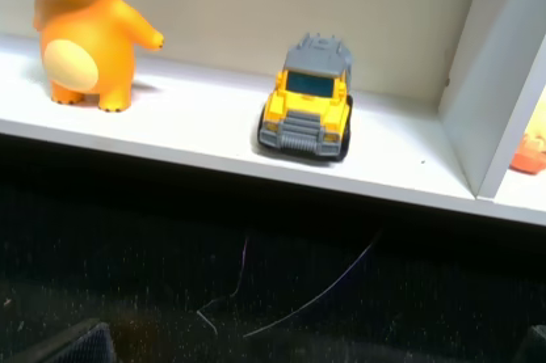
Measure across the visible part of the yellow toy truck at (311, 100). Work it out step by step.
True size ≈ 8.5 cm
Endpoints: (299, 153), (326, 39)
Apparent size = √((326 - 299)² + (153 - 39)²) = 117 px
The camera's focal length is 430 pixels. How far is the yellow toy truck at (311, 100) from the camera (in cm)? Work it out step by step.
Distance = focal length × true size / apparent size = 430 × 8.5 / 117 = 31.2 cm
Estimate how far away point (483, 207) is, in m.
0.29
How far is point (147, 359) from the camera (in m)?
0.26
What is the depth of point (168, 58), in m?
0.46
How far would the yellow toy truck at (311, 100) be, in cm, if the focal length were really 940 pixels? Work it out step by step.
Distance = focal length × true size / apparent size = 940 × 8.5 / 117 = 68.3 cm
